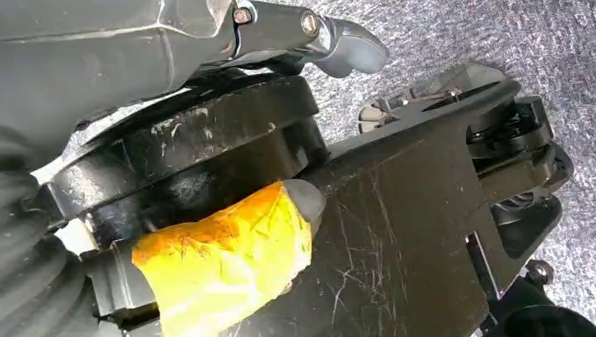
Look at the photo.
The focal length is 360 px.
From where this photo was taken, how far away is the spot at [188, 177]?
109 mm

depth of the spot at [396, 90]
518 mm

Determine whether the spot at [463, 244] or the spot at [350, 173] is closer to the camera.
The spot at [350, 173]

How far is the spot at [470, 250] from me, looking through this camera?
148 mm

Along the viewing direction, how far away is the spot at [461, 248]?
145 mm

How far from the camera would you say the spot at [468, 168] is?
154 mm

